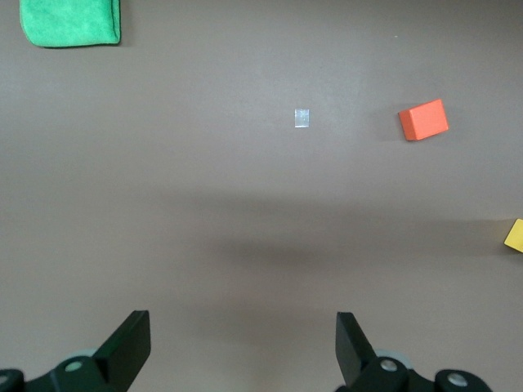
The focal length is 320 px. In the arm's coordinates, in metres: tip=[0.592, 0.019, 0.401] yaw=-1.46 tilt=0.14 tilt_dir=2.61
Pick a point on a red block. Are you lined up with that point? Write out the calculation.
Red block: pixel (423, 120)
Going straight down, the gripper lands at: (277, 188)
Error right in the picture ≈ 0.226 m
Error up in the picture ≈ 0.113 m
Picture right, in the arm's axes = (cos(yaw), sin(yaw)) = (cos(-1.46), sin(-1.46)) = (0.111, -0.994)
Picture up, in the arm's axes = (-sin(yaw), cos(yaw)) = (0.994, 0.111)
Move = error right * picture right + error up * picture up = 0.226 * (0.111, -0.994) + 0.113 * (0.994, 0.111) = (0.137, -0.212) m
New position = tip + move = (0.592, 0.019) + (0.137, -0.212) = (0.729, -0.193) m
Length of the move = sqrt(0.137^2 + (-0.212)^2) = 0.252 m
Lined up (within 0.02 m)? 0.252 >= 0.02, so no
